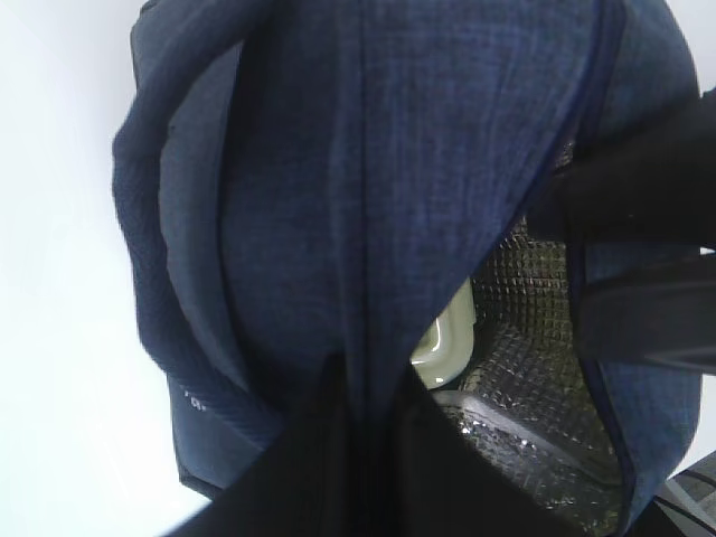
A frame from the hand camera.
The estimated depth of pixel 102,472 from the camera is 25.9 centimetres.
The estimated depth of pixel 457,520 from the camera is 6.4 centimetres.
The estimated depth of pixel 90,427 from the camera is 25.6 centimetres.
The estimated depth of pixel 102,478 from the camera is 25.9 centimetres.
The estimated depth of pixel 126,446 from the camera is 25.9 centimetres.
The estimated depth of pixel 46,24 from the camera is 23.8 centimetres.
